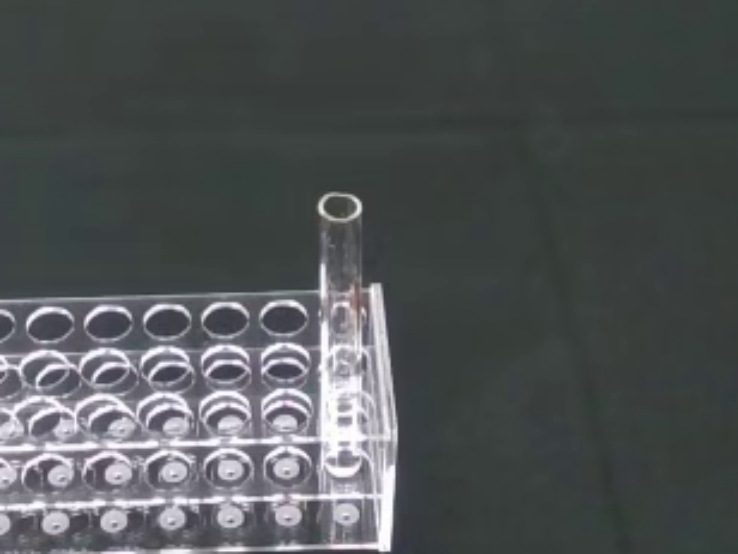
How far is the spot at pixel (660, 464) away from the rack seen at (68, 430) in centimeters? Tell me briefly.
Straight line: 25.2 cm.
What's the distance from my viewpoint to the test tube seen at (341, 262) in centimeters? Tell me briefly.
Maybe 54.6 cm.
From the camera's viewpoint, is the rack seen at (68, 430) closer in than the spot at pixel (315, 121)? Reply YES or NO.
YES
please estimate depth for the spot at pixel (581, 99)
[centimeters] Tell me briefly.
Roughly 83.4 cm from the viewpoint.
